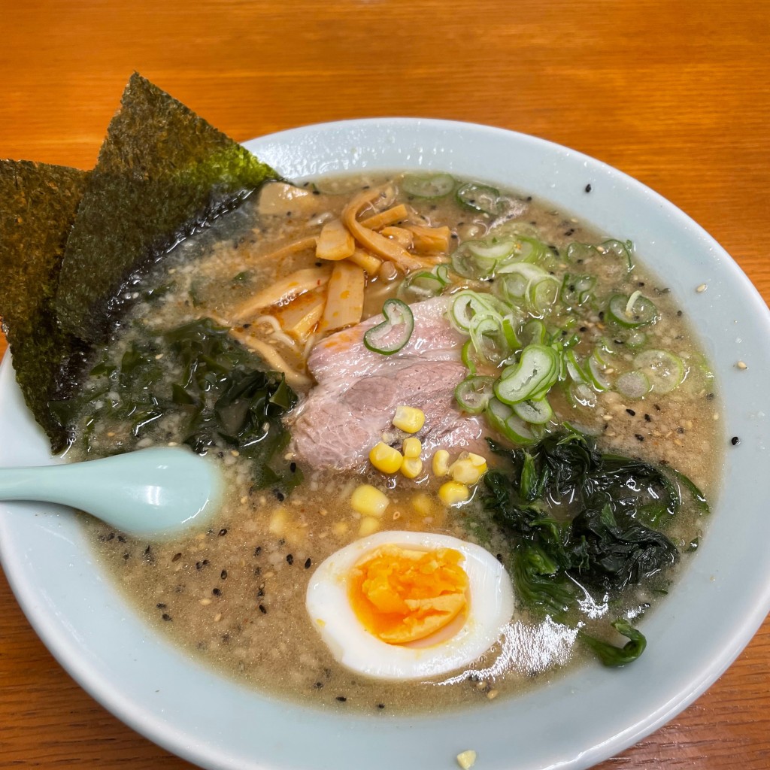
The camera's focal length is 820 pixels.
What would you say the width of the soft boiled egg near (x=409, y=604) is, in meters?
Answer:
Maybe 0.036 m.
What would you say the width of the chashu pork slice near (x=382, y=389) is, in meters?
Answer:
Maybe 0.054 m.
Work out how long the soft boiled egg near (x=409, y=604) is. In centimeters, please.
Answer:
Approximately 5.1 cm.
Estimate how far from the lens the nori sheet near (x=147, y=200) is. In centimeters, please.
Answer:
27.7 cm, roughly.
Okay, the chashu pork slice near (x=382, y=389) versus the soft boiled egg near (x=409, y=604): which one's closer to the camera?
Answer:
The soft boiled egg is nearer the lens.
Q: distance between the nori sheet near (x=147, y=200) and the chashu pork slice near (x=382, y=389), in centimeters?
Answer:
About 10.8 cm apart.
